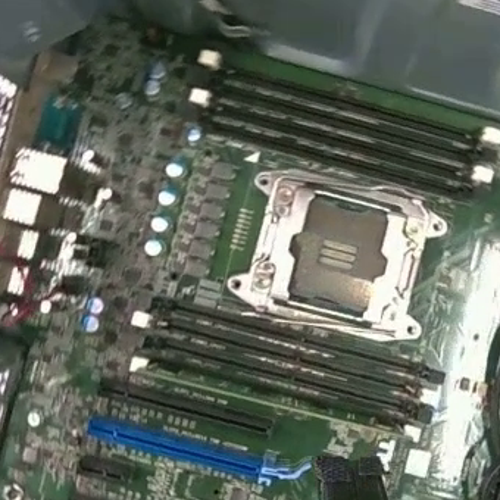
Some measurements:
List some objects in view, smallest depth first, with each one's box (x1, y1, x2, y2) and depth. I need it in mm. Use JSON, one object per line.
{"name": "blue PCIe slot", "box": [87, 418, 310, 482], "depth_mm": 288}
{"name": "black RAM slot", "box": [78, 454, 135, 481], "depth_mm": 290}
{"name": "black RAM slot", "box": [100, 378, 274, 437], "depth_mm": 292}
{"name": "black RAM slot", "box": [151, 297, 446, 384], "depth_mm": 299}
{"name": "black RAM slot", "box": [144, 329, 419, 413], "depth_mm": 300}
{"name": "silver CPU socket", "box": [226, 171, 447, 341], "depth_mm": 302}
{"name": "black RAM slot", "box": [204, 115, 472, 196], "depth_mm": 302}
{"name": "black RAM slot", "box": [210, 91, 478, 174], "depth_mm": 304}
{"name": "black RAM slot", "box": [219, 68, 475, 150], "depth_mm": 305}

